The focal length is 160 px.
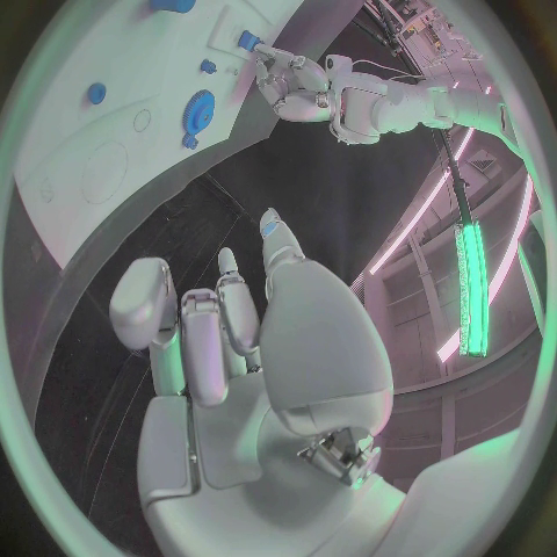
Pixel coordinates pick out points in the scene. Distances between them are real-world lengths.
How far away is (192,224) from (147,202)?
0.54 m

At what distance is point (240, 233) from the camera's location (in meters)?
0.86

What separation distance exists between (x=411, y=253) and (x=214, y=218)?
3.19 metres

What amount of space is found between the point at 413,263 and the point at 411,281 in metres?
0.28

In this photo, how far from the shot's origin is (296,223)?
1.02 m

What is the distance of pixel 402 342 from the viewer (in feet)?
6.73

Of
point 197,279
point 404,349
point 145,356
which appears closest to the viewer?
point 145,356

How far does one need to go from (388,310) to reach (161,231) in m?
3.13

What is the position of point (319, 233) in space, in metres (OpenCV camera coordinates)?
(0.332, -0.252, 1.068)

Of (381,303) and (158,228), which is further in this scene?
(381,303)

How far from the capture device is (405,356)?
1.89 metres

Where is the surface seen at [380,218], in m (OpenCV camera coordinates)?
(0.818, -0.364, 1.004)

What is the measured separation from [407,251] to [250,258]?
293.1 centimetres

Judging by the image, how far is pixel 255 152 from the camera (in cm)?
76.6

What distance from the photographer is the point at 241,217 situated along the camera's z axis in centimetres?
85.6

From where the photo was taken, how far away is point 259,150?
0.76 m

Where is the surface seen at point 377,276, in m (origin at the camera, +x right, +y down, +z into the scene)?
(1.770, -0.018, 2.306)

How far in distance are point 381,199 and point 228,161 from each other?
1.05m

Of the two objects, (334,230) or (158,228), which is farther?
(334,230)

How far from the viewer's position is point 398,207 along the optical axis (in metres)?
0.95

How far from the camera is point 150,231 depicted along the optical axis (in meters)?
0.57

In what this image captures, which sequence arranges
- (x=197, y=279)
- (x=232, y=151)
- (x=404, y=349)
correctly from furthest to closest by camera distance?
(x=404, y=349) > (x=197, y=279) > (x=232, y=151)
